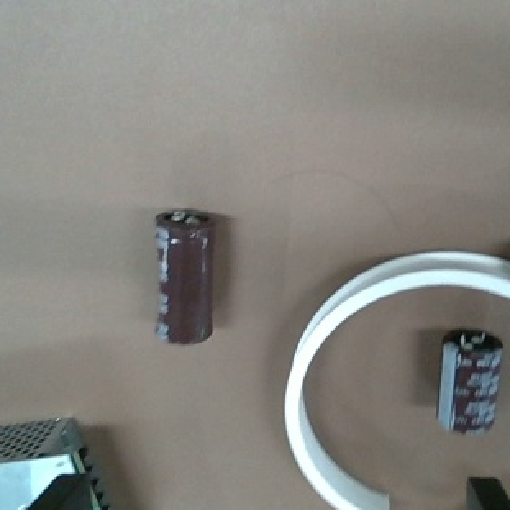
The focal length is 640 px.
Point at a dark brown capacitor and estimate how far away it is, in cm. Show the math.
Position in the image: (184, 230)
Edges: (185, 210), (185, 343)
Size in pixels = 343 - 210 = 133 px
Actual size ≈ 6.5 cm
Distance from the camera = focal length · actual size / size in pixels = 640 · 6.5 / 133 = 31.3 cm
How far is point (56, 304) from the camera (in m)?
0.341
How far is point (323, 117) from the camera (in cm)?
29.9
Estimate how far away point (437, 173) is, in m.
0.305
